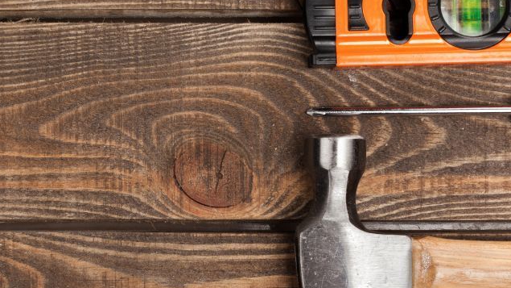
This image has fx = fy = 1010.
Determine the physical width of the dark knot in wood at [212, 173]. roughly 4.1 cm
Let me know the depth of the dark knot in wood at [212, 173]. roughly 49.2 cm
